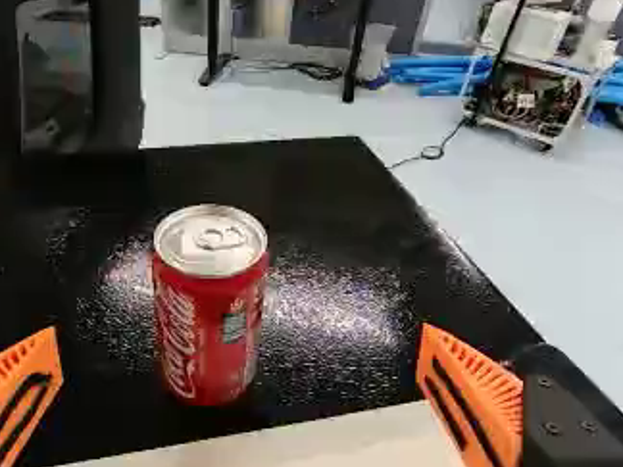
**Question:** What distance separates pixel x=112, y=193 from the red drink can at x=212, y=306? [feet] Digits only.
**Answer:** 0.8

**Question:** Camera-to-pixel x=508, y=68 range? [feet] Digits only.
**Answer:** 8.4

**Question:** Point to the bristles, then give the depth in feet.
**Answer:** bristles not found

